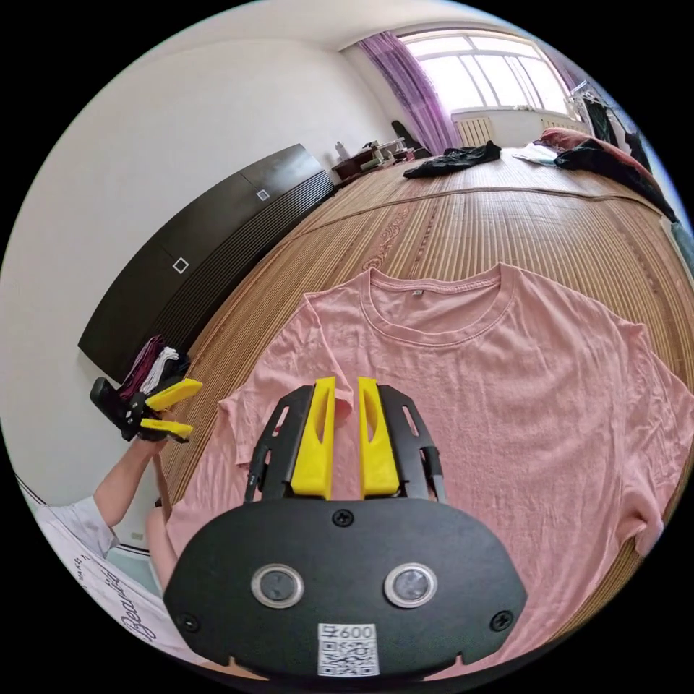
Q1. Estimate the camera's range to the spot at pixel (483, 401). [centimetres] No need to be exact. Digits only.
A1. 17

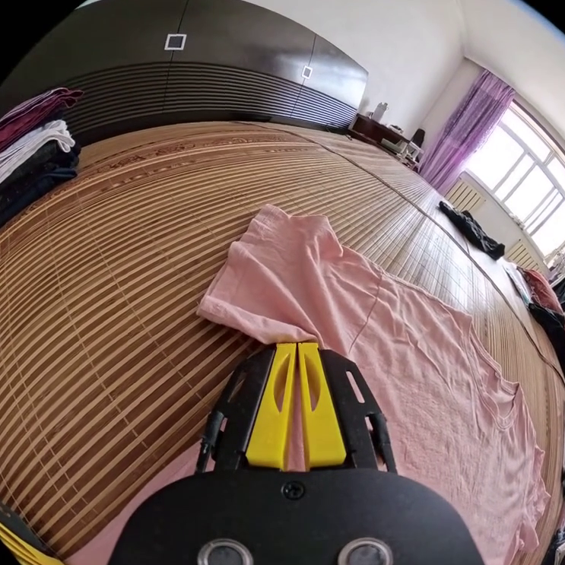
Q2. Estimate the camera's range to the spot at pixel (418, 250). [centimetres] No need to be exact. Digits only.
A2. 40

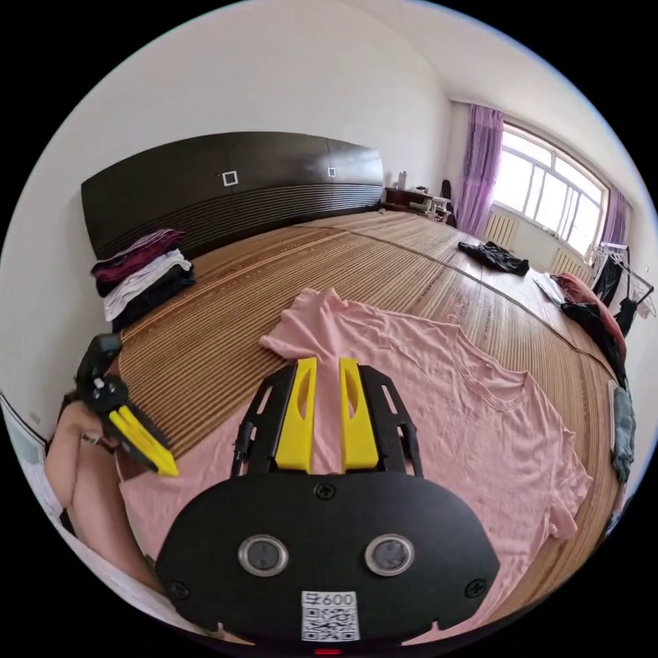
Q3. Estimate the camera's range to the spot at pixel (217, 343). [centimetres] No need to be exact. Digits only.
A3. 38

